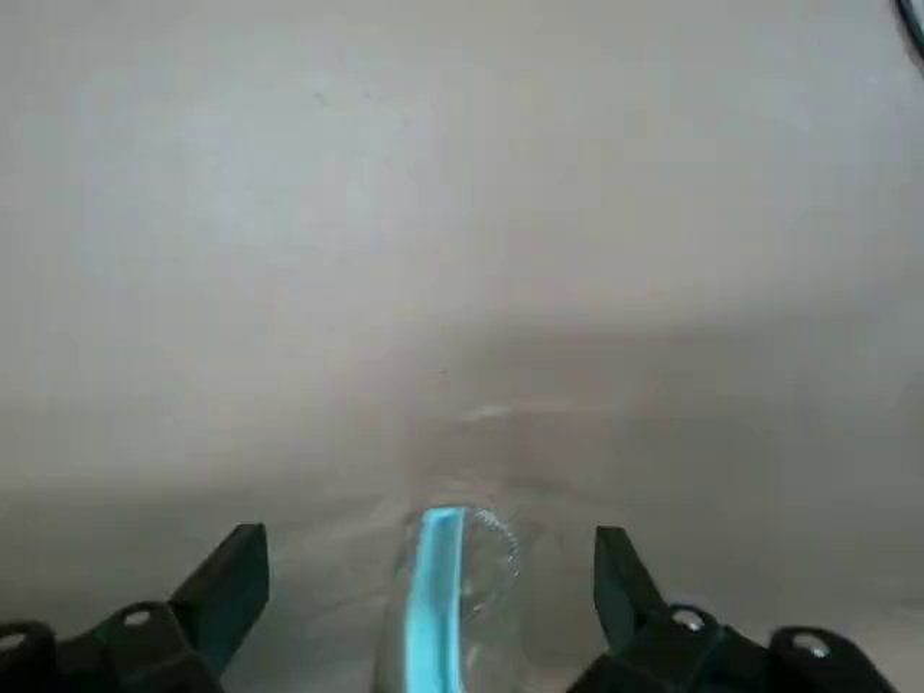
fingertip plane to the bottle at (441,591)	9 centimetres.
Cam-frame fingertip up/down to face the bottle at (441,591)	Down.
